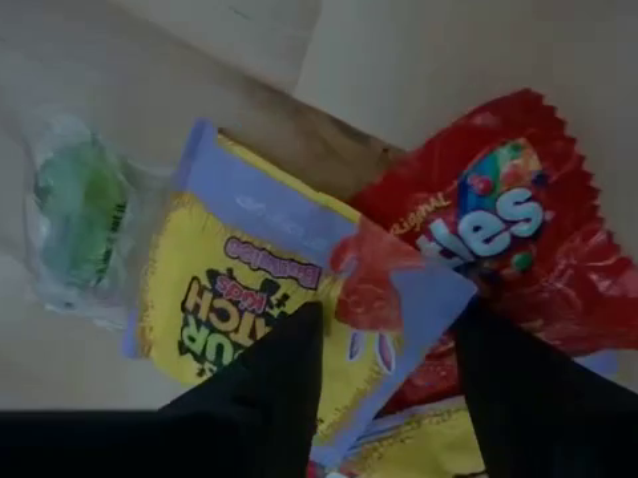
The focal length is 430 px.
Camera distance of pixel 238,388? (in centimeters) Roughly 6 centimeters from the viewpoint.
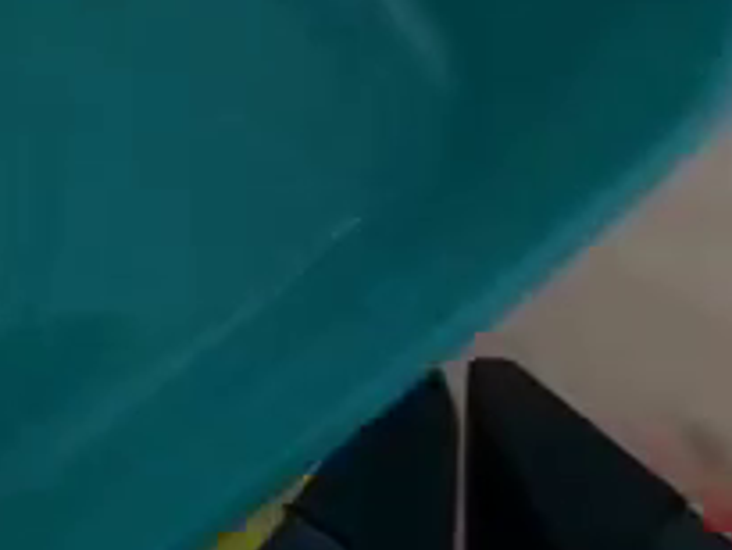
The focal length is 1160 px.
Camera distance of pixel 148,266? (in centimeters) Roughly 16 centimeters from the viewpoint.
